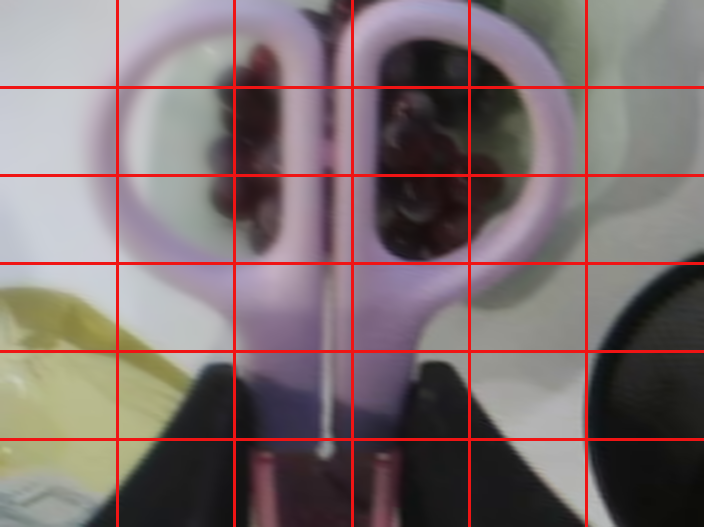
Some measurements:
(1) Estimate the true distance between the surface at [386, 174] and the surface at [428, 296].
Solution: 9.4 inches
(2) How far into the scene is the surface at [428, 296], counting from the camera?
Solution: 4.4 inches
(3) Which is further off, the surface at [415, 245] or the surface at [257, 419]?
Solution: The surface at [415, 245]
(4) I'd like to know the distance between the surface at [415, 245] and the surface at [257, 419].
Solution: 10.2 inches
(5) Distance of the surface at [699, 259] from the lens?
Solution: 8.7 inches
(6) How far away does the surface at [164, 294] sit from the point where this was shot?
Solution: 17.8 inches
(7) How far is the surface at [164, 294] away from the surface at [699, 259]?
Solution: 11.3 inches
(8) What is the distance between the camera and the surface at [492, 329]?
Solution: 14.2 inches
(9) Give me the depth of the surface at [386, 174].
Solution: 13.7 inches
